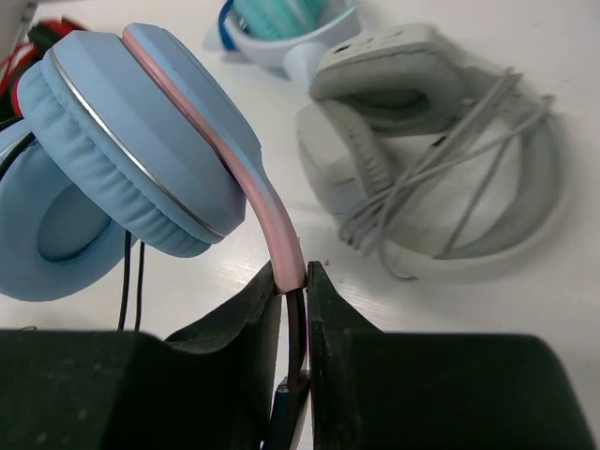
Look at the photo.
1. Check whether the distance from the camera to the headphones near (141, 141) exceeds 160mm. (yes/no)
no
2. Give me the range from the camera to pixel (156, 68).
107mm
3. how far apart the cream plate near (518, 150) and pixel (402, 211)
not in this picture
